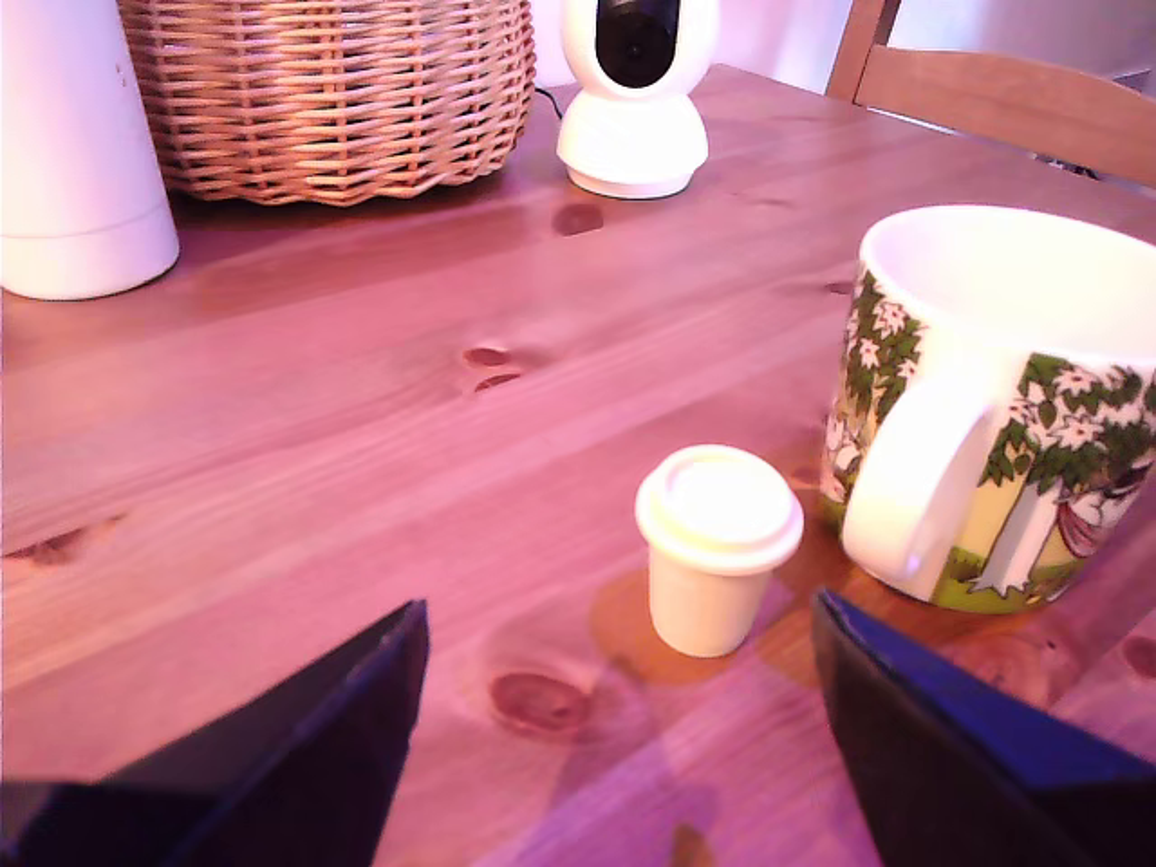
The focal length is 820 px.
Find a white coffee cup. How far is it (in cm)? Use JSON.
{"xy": [719, 515], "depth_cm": 17.6}
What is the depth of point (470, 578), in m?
0.213
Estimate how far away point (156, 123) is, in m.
0.342
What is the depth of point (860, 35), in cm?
67.3
